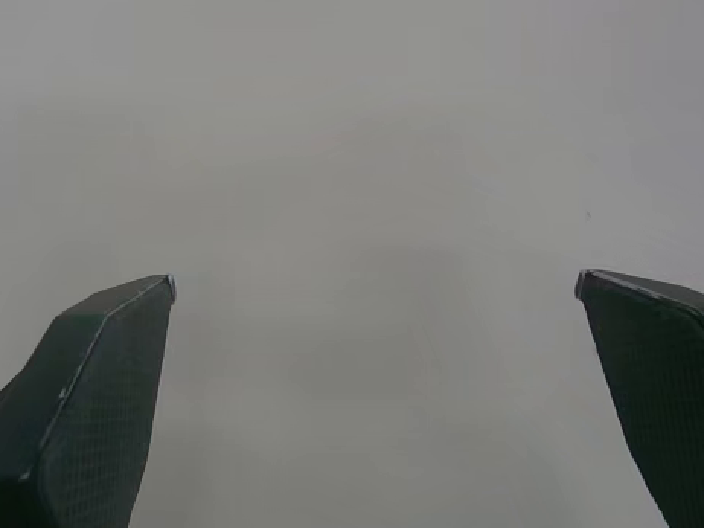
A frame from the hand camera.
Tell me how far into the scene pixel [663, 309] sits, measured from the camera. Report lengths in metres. 0.078 metres.
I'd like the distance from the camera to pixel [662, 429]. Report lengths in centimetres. 8.1 centimetres.
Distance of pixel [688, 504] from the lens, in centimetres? 7.5 centimetres.
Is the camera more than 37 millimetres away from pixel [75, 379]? Yep.
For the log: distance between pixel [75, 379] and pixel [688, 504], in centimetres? 7.3 centimetres.
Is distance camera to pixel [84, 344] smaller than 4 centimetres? Nope.
